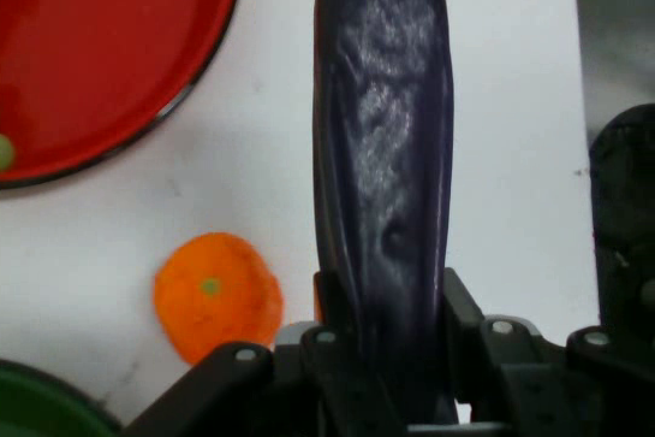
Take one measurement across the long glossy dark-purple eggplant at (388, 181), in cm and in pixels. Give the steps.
True size ≈ 3.3 cm
Edges: (315, 182), (450, 181)
Apparent size = √((450 - 315)² + (182 - 181)²) = 135 px
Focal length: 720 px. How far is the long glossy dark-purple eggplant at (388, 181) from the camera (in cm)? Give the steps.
Depth = focal length × true size / apparent size = 720 × 3.3 / 135 = 17.6 cm
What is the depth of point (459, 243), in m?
0.35
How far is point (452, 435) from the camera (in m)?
0.12
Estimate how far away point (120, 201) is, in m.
0.37
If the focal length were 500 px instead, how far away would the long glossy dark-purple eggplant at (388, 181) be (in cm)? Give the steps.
Depth = focal length × true size / apparent size = 500 × 3.3 / 135 = 12.2 cm
